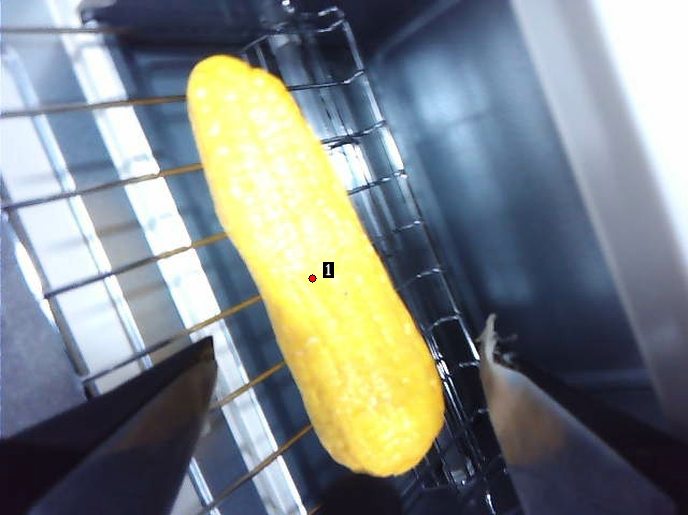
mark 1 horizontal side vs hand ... Left.
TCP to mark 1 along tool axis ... 1 cm.
